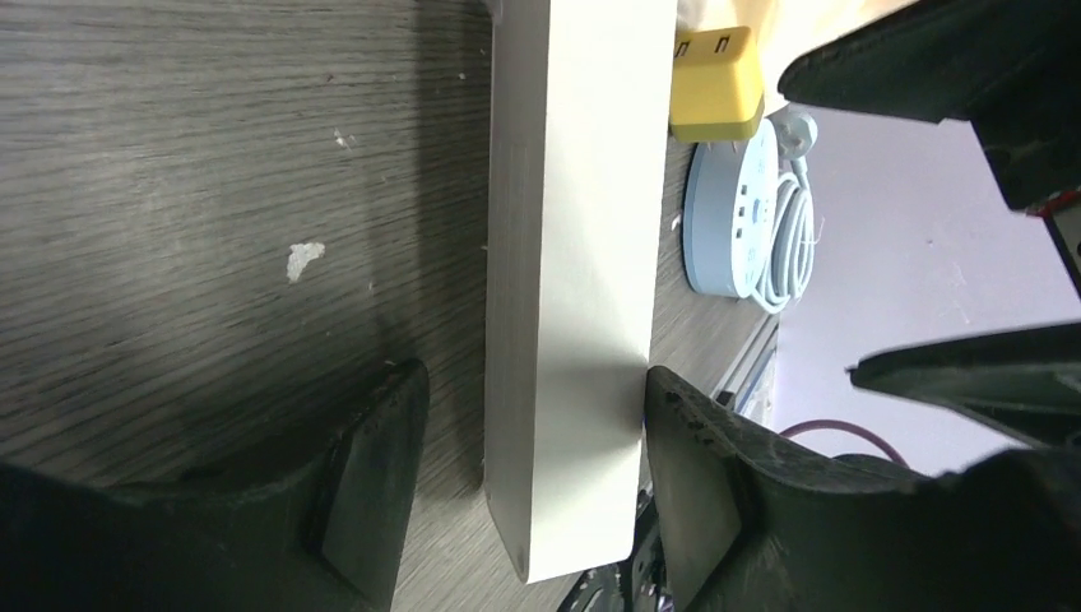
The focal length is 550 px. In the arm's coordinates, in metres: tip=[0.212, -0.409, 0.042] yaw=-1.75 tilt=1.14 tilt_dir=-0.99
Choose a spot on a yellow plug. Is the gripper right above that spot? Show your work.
Yellow plug: pixel (718, 89)
Going straight down, the gripper lands at: (531, 375)
Offset right in the picture ≈ 0.138 m
Offset up in the picture ≈ 0.094 m
Picture right, in the arm's axes = (cos(yaw), sin(yaw)) = (cos(-1.75), sin(-1.75)) = (-0.178, -0.984)
Picture up, in the arm's axes = (-sin(yaw), cos(yaw)) = (0.984, -0.178)
Move = offset right · picture right + offset up · picture up = 0.138 · (-0.178, -0.984) + 0.094 · (0.984, -0.178) = (0.068, -0.153) m
Target = tip + move = (0.212, -0.409) + (0.068, -0.153) = (0.280, -0.562) m
Distance to move = √(0.068² + (-0.153)²) = 0.167 m
Lined up (within 0.02 m)? 0.167 ≥ 0.02, so no
